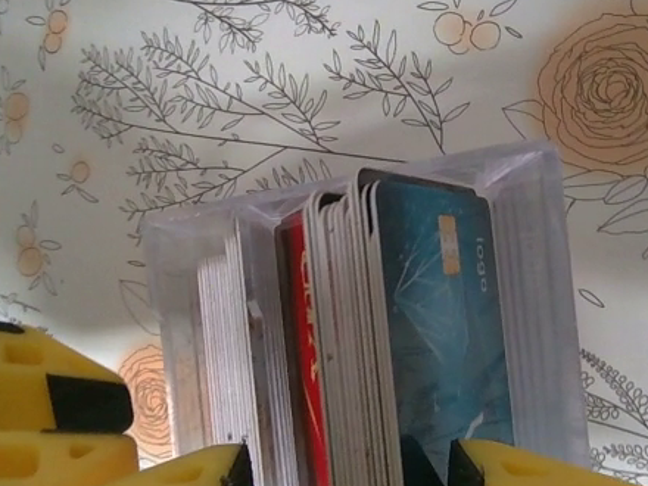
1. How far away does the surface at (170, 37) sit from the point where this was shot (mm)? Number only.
200
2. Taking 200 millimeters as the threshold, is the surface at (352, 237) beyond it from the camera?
no
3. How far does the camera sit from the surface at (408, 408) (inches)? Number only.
3.6
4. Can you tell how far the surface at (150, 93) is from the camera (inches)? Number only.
8.0
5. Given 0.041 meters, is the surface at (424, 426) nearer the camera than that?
no
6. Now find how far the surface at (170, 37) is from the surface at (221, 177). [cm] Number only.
5.4
